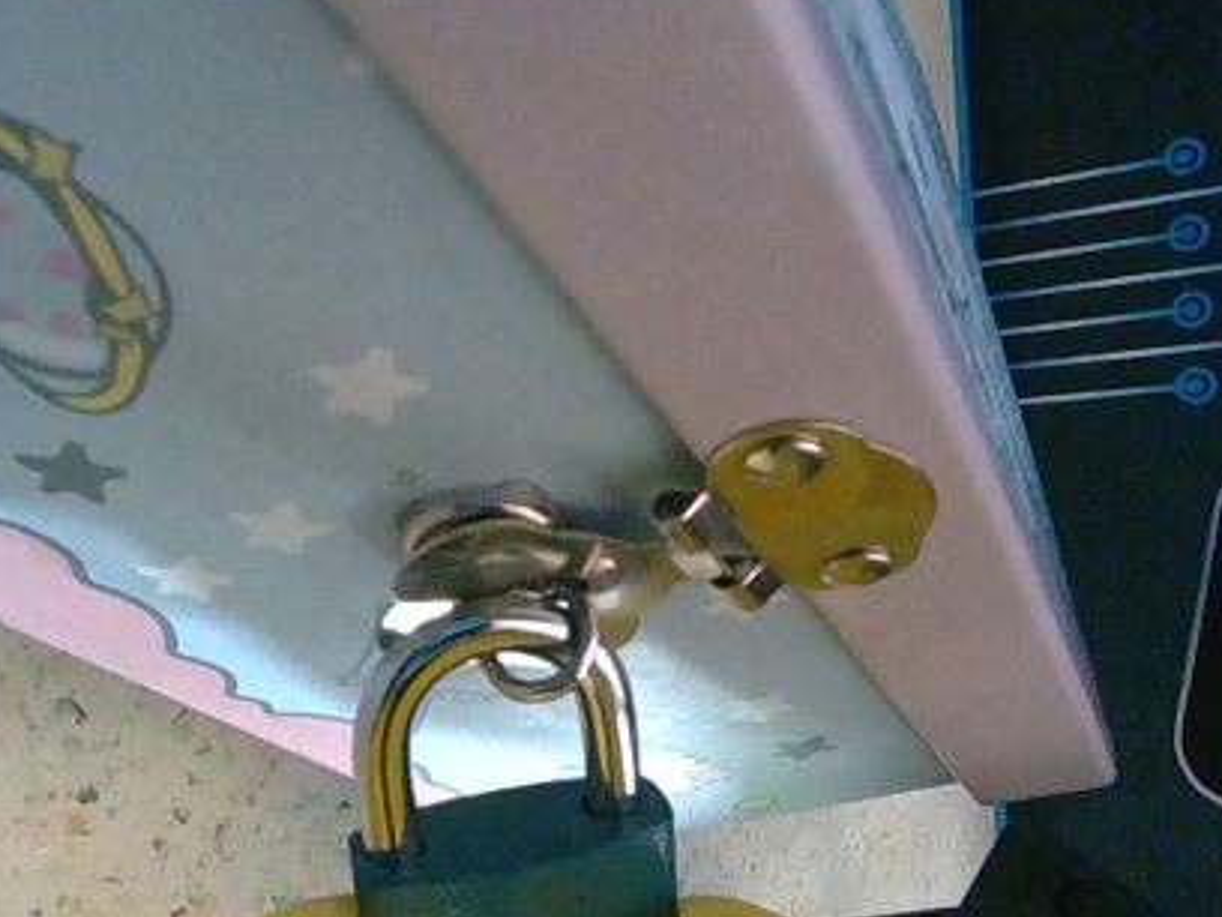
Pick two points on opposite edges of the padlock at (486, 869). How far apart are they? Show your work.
Physical size: about 2.4 cm
Edge pixels: (358, 890), (671, 841)
Apparent size = sqrt((671 - 358)^2 + (890 - 841)^2) = 317 px
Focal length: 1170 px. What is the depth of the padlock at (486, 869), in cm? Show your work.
Distance from the camera = focal length * physical size / apparent size = 1170 * 2.4 / 317 = 8.9 cm
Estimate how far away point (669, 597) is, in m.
0.099
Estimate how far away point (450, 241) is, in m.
0.062
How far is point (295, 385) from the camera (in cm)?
7.4
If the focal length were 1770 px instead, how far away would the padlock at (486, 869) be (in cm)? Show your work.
Distance from the camera = focal length * physical size / apparent size = 1770 * 2.4 / 317 = 13.4 cm
